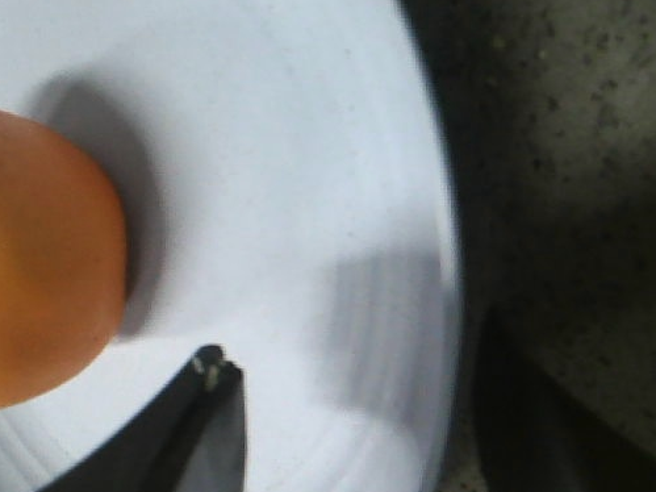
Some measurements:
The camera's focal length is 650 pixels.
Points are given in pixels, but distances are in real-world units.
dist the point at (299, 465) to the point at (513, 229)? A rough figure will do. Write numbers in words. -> seven centimetres
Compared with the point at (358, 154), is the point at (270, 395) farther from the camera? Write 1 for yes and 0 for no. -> 1
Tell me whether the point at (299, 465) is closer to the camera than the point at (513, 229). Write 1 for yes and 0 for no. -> 0
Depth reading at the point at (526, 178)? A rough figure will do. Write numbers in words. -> twelve centimetres
